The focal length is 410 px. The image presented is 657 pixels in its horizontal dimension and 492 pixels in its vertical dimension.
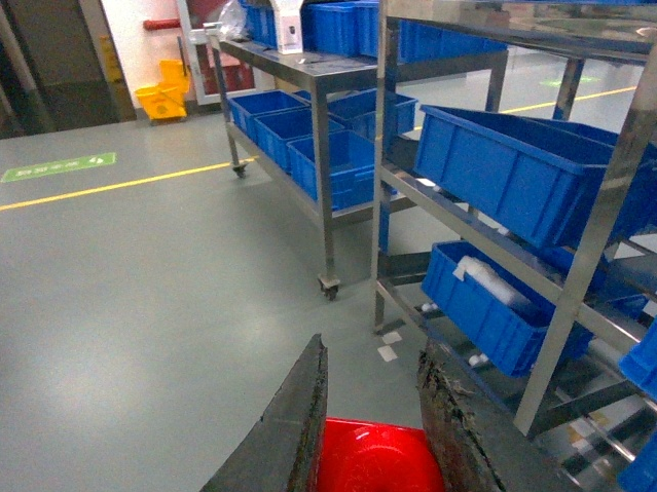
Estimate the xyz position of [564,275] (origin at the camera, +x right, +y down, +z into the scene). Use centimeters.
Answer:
(42.2, 5.4, 72.6)

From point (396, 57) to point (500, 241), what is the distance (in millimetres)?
553

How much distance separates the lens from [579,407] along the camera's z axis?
3.296 feet

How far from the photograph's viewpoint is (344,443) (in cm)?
8.6

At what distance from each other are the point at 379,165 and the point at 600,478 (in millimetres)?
1062

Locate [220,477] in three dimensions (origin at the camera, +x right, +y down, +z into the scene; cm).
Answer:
(-1.6, 3.5, 6.1)

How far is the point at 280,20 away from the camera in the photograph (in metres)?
1.724

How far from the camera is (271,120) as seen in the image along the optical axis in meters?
2.256

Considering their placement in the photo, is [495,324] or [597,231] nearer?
[597,231]

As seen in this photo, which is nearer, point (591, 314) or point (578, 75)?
point (591, 314)

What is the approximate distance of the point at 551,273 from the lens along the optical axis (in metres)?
0.734

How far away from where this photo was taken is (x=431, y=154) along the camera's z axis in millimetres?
1065

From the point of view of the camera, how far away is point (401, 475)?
0.260 feet

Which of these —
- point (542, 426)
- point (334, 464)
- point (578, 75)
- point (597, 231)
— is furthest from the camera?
point (578, 75)

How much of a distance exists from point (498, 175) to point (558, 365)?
1.316 feet

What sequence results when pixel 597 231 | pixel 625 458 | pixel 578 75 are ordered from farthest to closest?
1. pixel 578 75
2. pixel 625 458
3. pixel 597 231

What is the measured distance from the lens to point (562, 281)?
0.719 metres

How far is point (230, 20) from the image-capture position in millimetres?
2157

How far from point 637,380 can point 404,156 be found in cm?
82.6

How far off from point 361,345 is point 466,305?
1.620 ft

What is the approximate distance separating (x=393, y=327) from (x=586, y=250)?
40.02 inches

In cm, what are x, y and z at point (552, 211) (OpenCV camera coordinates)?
(42.2, -6.6, 77.0)

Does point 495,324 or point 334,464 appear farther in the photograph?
point 495,324
